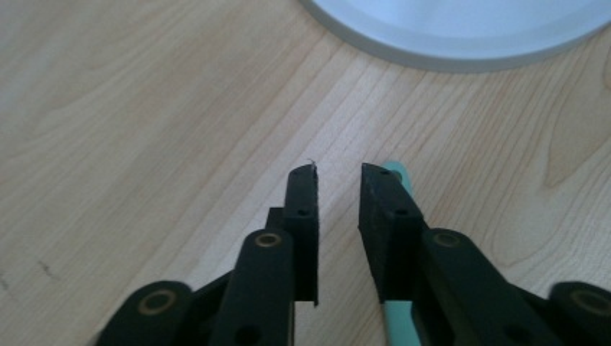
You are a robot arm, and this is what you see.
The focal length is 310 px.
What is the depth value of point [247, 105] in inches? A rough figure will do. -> 6
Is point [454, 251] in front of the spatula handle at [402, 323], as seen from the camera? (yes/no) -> yes
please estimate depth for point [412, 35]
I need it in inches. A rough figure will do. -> 6
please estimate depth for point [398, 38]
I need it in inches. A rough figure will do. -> 6
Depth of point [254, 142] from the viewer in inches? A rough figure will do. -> 6
